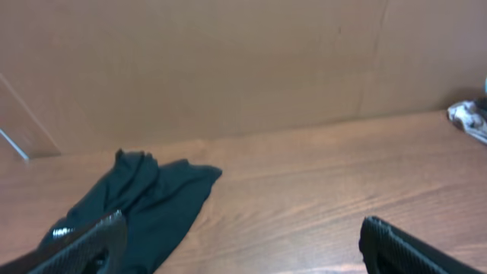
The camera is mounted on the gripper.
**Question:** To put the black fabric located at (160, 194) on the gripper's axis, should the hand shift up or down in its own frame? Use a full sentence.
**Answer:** In the end effector's frame, the vertical direction toward the black fabric located at (160, 194) is down.

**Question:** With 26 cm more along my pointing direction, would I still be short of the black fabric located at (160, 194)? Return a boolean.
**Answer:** true

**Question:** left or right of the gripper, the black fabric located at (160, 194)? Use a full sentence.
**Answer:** The black fabric located at (160, 194) is positioned to the gripper's left.

